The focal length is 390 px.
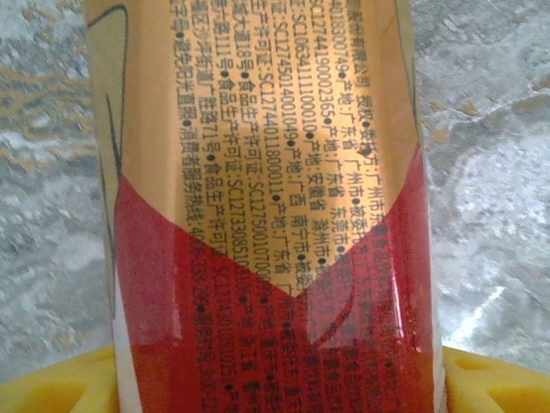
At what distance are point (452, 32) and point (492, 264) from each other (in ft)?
0.274

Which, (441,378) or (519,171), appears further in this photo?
(519,171)

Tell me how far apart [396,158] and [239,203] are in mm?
25

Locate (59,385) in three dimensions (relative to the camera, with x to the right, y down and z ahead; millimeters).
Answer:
(-39, 32, 69)

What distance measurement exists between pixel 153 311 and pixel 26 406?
3.0 cm

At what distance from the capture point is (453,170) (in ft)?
0.442

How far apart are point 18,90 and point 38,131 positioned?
0.49 inches

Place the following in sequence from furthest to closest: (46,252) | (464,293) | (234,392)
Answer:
(464,293) → (46,252) → (234,392)

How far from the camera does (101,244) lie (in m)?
0.117

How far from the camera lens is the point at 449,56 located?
0.439ft

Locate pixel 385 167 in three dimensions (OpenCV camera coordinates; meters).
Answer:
(0.017, -0.006, 0.060)

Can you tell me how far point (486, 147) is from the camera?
137mm

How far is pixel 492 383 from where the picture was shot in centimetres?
6.8

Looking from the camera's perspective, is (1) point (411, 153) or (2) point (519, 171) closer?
(1) point (411, 153)

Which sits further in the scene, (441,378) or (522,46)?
(522,46)

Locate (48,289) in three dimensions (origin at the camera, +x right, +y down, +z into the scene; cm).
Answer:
(-6.7, 2.4, 11.5)

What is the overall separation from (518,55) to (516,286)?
8.4 cm

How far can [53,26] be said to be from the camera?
11.4 cm

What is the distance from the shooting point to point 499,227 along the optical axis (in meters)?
0.138

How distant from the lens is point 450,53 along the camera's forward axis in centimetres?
13.4

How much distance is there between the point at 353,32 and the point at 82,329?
110mm

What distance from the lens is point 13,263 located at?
11.3cm

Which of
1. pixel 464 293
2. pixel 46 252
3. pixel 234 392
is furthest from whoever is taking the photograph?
pixel 464 293
